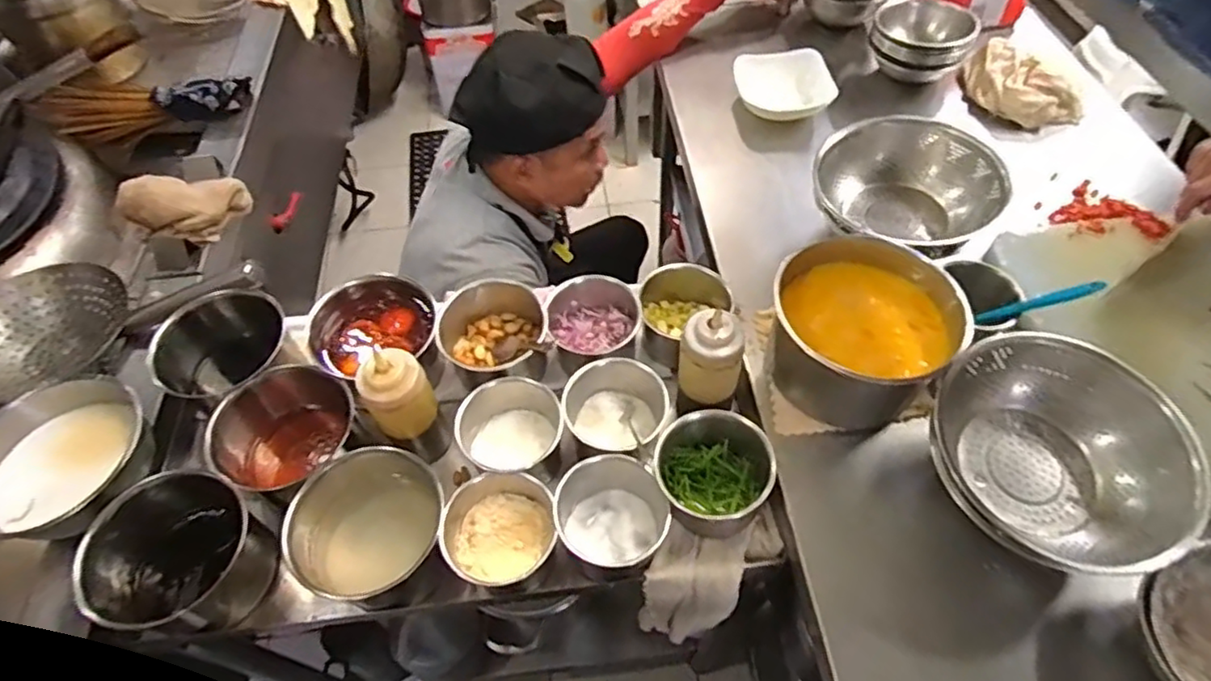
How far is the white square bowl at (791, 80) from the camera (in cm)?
106.8
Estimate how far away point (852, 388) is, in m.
0.670
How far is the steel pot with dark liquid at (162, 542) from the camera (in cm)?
67.9
